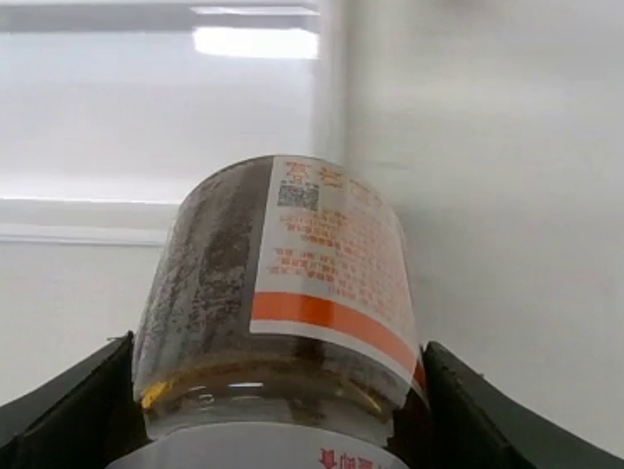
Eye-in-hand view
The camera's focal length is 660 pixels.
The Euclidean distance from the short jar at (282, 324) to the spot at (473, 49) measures 7.4 inches.
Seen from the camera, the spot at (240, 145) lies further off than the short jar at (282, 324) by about 6.6 inches.
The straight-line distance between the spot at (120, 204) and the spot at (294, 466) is 8.7 inches.
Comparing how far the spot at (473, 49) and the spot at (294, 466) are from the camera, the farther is the spot at (473, 49).
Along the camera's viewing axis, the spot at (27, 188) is 11.5 inches out.
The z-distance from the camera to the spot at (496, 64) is 10.3 inches.
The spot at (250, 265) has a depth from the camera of 4.8 inches.
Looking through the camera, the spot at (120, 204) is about 11.3 inches away.
